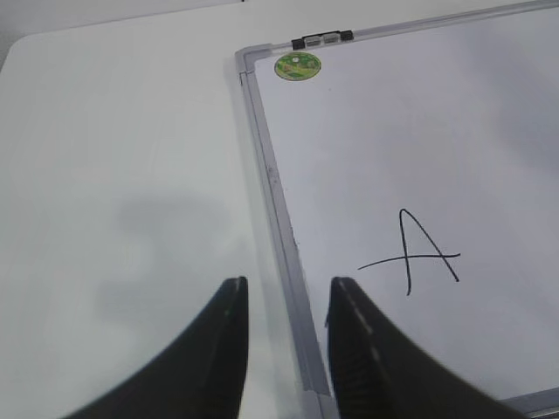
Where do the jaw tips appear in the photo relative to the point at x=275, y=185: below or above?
below
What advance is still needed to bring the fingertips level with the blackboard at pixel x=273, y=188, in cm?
26.1 cm
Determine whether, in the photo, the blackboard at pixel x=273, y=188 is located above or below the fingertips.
above
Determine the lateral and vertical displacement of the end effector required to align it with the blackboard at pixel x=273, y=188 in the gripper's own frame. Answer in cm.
left 0.9 cm and down 6.0 cm
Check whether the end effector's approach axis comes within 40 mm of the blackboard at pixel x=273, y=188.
no
